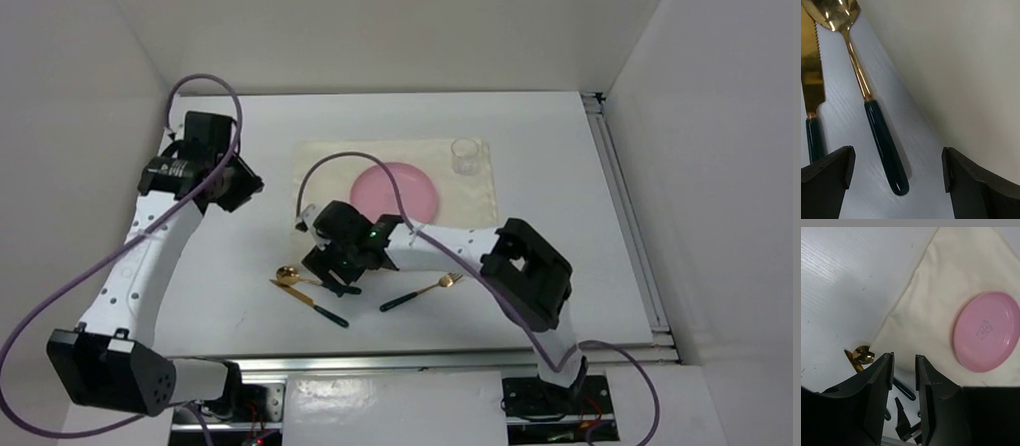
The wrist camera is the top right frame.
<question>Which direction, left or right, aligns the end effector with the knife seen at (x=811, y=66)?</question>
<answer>left</answer>
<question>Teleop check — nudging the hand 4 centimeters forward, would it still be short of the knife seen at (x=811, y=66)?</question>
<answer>yes</answer>
